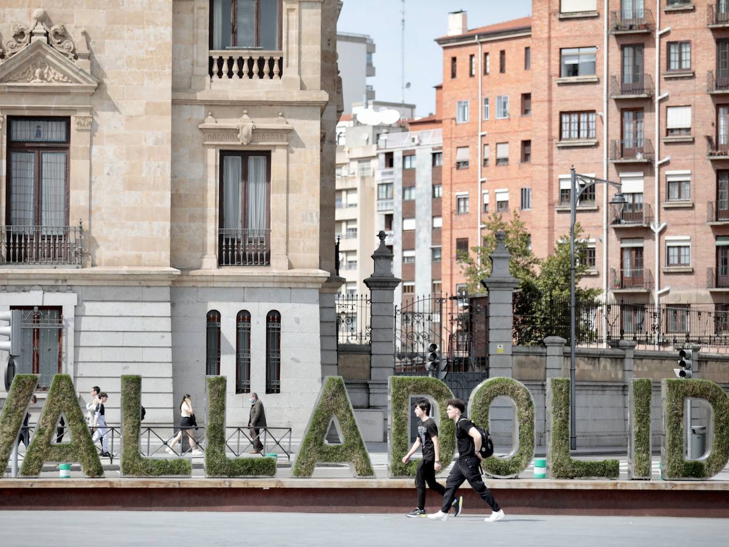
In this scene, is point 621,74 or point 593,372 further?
point 621,74

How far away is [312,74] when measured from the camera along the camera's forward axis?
33675 mm

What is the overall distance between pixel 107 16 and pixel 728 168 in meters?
45.4

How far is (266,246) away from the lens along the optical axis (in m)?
33.8

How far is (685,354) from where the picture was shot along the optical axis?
40.6 m

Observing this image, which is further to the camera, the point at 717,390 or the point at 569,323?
the point at 569,323

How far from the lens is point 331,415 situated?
72.8ft

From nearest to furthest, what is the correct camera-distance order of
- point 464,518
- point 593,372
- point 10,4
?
point 464,518 < point 10,4 < point 593,372

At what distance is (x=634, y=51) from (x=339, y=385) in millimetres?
55653

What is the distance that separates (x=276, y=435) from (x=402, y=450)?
11.6 meters

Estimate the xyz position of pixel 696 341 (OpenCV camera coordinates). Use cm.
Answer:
(1390, 286, 6074)

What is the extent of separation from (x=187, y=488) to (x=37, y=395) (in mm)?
11880

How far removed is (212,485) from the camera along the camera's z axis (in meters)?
21.6

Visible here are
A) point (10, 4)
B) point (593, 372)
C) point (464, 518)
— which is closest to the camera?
point (464, 518)

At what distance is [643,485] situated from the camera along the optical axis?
2151 centimetres

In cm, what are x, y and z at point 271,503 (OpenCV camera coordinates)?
(-140, 345, 2172)

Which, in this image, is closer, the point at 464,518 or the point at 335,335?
the point at 464,518

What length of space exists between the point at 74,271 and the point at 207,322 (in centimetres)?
327

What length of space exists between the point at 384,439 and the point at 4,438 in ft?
56.2

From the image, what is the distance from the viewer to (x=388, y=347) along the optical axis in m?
38.8

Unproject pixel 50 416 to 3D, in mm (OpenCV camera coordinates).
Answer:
(-4785, 2179, 21973)

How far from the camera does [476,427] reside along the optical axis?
20.7 metres

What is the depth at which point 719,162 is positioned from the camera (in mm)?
71664
